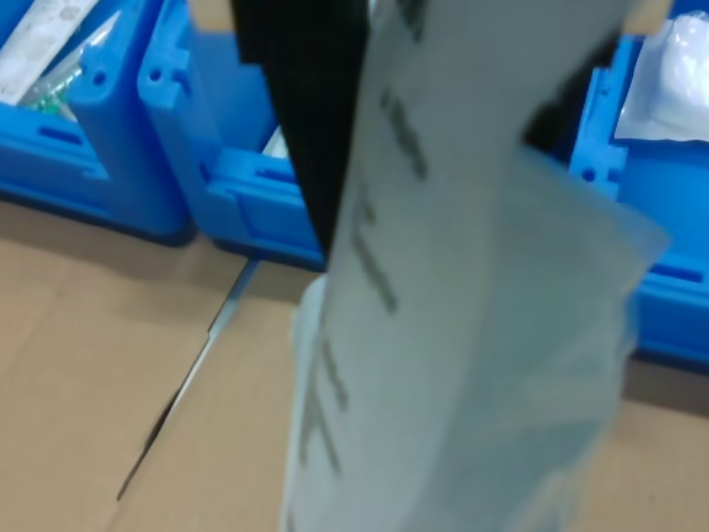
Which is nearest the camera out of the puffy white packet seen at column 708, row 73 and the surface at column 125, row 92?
That would be the surface at column 125, row 92.
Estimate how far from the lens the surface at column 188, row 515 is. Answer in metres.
Around 0.337 metres.
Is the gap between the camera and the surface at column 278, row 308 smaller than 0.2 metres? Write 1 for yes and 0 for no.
0
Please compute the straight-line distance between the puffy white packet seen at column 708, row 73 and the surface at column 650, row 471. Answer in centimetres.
Around 18.9 centimetres.
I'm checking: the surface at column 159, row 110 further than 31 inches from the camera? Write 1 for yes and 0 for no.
0
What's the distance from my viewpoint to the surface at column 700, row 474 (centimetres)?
34.0 centimetres from the camera.
